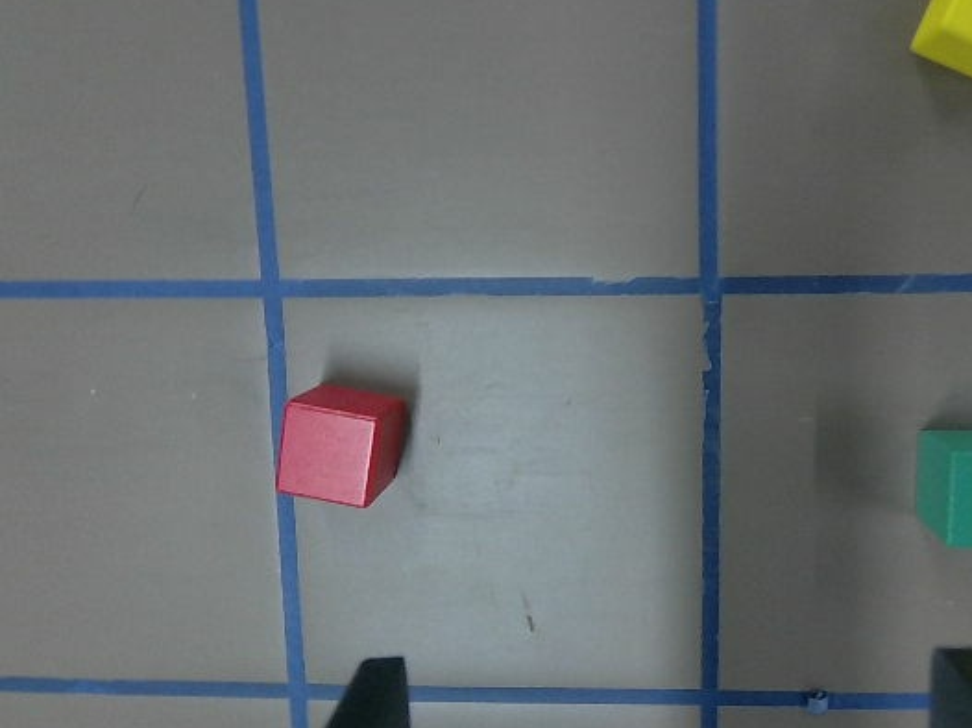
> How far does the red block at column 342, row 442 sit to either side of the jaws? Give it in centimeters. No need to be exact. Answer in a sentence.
The lateral offset of the red block at column 342, row 442 from the gripper fingertips is 14 cm left.
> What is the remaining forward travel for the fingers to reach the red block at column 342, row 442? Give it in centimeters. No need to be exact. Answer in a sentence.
For the fingertips to be even with the red block at column 342, row 442, the arm must advance 27 cm.
